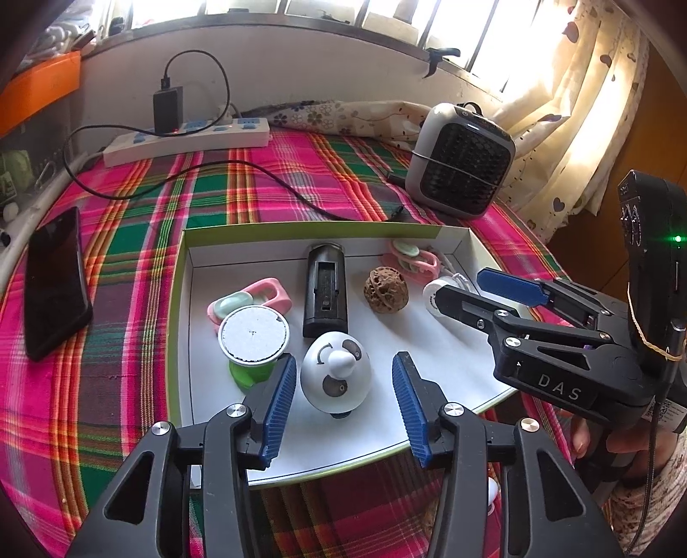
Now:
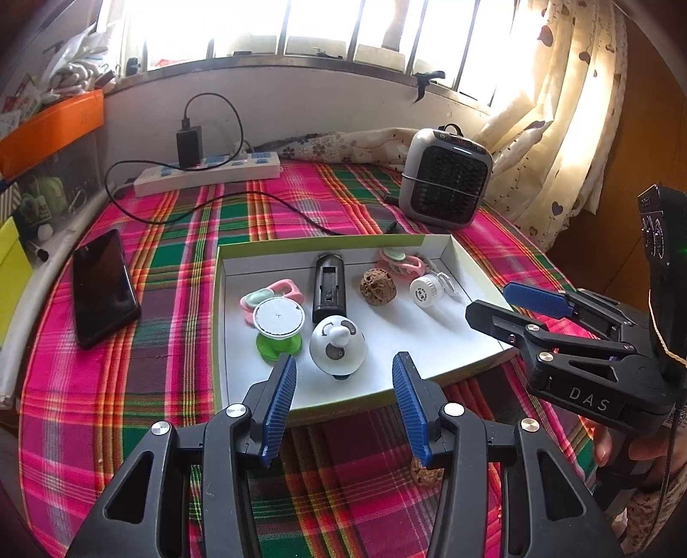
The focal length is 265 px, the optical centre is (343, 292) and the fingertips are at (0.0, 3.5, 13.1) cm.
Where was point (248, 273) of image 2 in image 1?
[222, 264]
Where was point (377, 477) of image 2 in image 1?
[383, 531]
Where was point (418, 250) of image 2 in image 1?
[431, 243]
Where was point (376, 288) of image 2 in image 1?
[386, 293]
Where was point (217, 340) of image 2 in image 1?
[177, 359]
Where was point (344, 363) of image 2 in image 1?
[346, 399]
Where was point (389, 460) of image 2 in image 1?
[397, 511]
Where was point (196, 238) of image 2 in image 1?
[163, 217]
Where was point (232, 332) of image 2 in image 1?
[199, 347]
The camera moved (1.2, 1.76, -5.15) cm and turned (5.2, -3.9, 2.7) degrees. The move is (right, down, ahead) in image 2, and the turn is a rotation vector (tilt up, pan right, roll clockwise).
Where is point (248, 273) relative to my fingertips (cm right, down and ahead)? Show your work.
Same point in image 1: (222, 264)
Lens distortion: small
With the camera's turn undone = (222, 264) rotated by (-5.2, 3.9, -2.7) degrees = (243, 294)
Parallax in y = 294 - 273 = 21 px
Pixels from centre = 294 - 292 = 2 px
Depth = (focal length · move down - pixels from centre · move ahead) / parallax = (265 · 1.76 - 2 · (-5.15)) / 21 = (466.4 - (-10.3)) / 21 = 476.7 / 21 = 22.7 cm
Right of the camera ≈ -8.5 cm
Down from the camera ≈ -1.7 cm
From the fingertips = (right, down, depth) - fingertips = (-8.5, -1.7, 22.7) - (0.0, 3.5, 13.1) = (-8.5, -5.2, 9.6) cm
Would the fingertips close on that exact spot? no
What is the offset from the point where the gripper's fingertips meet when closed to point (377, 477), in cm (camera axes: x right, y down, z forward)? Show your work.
Same point in image 1: (383, 531)
Lens distortion: too large to triangulate
Depth by eye ≈ 13.3 cm
Right of the camera ≈ 2.1 cm
Down from the camera ≈ 11.4 cm
From the fingertips = (right, down, depth) - fingertips = (2.1, 11.4, 13.3) - (0.0, 3.5, 13.1) = (2.1, 7.9, 0.2) cm
Would the fingertips close on that exact spot? no
